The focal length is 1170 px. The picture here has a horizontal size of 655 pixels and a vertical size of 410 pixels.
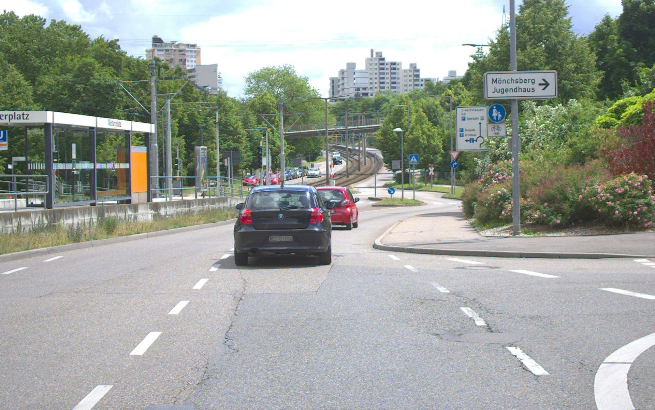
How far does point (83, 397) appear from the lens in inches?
332

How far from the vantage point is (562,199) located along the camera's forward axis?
26784mm

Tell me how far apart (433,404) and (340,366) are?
5.52 ft

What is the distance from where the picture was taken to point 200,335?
463 inches

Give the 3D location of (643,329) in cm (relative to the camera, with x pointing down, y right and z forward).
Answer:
(131, 325, 1195)

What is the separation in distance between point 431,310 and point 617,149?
1610cm

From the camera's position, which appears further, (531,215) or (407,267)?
(531,215)

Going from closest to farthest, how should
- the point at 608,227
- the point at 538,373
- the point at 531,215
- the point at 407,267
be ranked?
the point at 538,373 → the point at 407,267 → the point at 608,227 → the point at 531,215

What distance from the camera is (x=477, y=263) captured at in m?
20.8

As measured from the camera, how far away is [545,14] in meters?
52.6

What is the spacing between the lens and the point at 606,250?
21.9 m

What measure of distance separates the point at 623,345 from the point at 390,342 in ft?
7.18

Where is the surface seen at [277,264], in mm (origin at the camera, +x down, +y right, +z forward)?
(1144, -871, 21074)

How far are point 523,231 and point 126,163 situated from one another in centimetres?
1426

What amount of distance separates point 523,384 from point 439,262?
480 inches

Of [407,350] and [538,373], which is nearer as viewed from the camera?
[538,373]

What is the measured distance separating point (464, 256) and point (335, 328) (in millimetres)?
10849

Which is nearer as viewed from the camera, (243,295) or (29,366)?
(29,366)

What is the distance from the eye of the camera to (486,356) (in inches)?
411

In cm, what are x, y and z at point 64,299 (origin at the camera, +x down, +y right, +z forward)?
(127, -338, 1517)

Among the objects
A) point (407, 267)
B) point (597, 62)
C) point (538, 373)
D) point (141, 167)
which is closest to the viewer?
point (538, 373)

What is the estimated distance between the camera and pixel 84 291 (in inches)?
638

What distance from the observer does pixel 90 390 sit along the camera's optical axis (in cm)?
869
